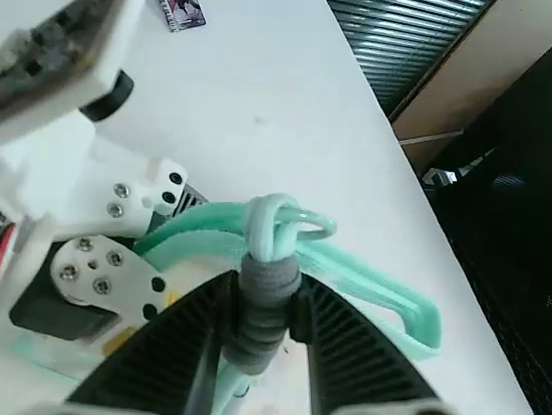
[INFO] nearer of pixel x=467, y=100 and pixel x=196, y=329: Pixel x=196, y=329.
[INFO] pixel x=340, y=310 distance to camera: 12 cm.
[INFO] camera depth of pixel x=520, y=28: 107 cm.
